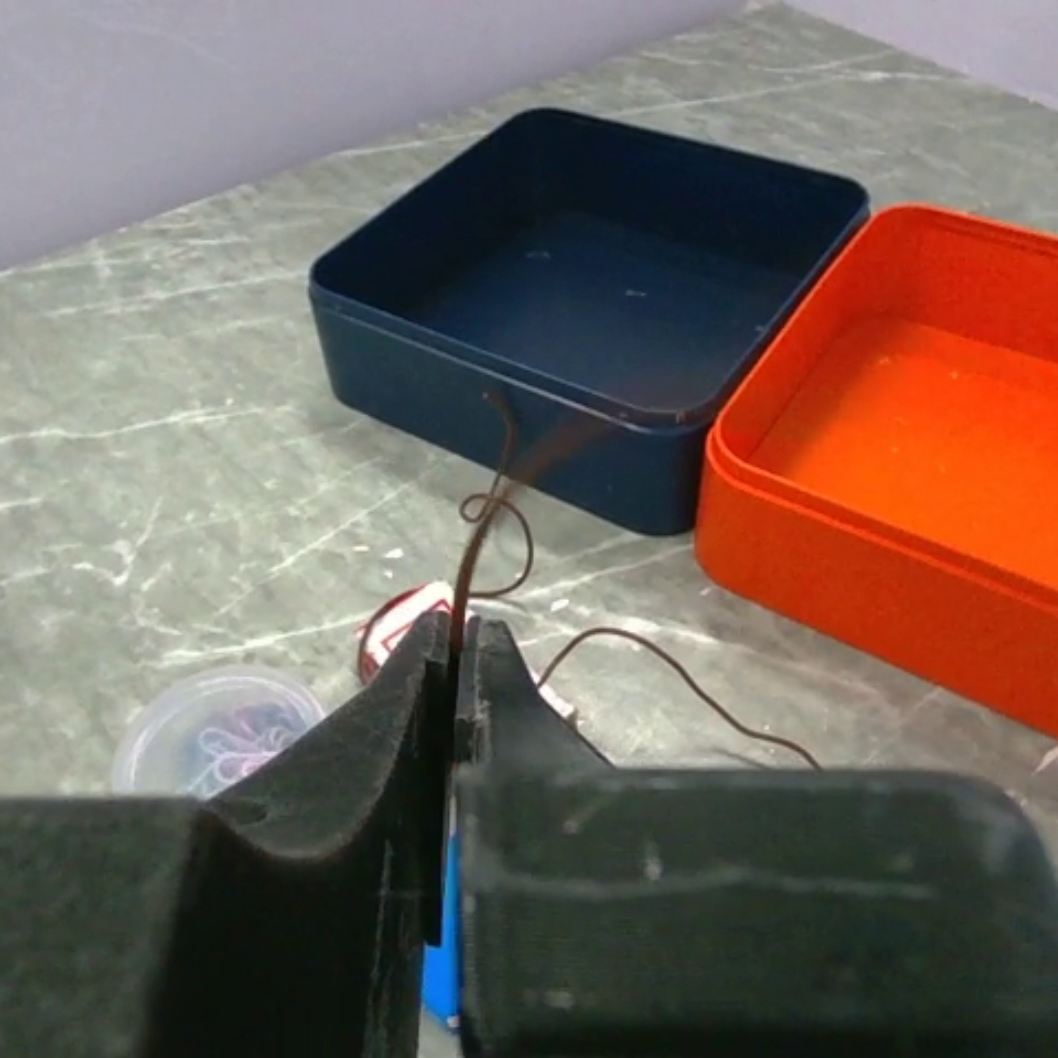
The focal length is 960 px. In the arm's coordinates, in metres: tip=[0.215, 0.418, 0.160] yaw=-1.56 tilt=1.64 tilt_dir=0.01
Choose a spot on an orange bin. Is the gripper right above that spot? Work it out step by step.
Orange bin: pixel (1050, 446)
Going straight down, the gripper lands at: (511, 984)
Gap right in the image ≈ 0.215 m
Gap up in the image ≈ 0.196 m
Image right, in the arm's axes = (cos(yaw), sin(yaw)) = (cos(-1.56), sin(-1.56)) = (0.011, -1.000)
Image up, in the arm's axes = (-sin(yaw), cos(yaw)) = (1.000, 0.011)
Move = gap right × image right + gap up × image up = 0.215 × (0.011, -1.000) + 0.196 × (1.000, 0.011) = (0.198, -0.213) m
Goal = tip + move = (0.215, 0.418) + (0.198, -0.213) = (0.413, 0.205) m
Distance to move = √(0.198² + (-0.213)²) = 0.291 m
Lined up (within 0.02 m)? 0.291 ≥ 0.02, so no
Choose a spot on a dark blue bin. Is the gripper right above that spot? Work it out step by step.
Dark blue bin: pixel (576, 281)
Going straight down, the gripper lands at: (511, 984)
Gap right in the image ≈ 0.034 m
Gap up in the image ≈ 0.330 m
Image right, in the arm's axes = (cos(yaw), sin(yaw)) = (cos(-1.56), sin(-1.56)) = (0.011, -1.000)
Image up, in the arm's axes = (-sin(yaw), cos(yaw)) = (1.000, 0.011)
Move = gap right × image right + gap up × image up = 0.034 × (0.011, -1.000) + 0.330 × (1.000, 0.011) = (0.330, -0.030) m
Goal = tip + move = (0.215, 0.418) + (0.330, -0.030) = (0.545, 0.388) m
Distance to move = √(0.330² + (-0.030)²) = 0.331 m
Lined up (within 0.02 m)? 0.331 ≥ 0.02, so no
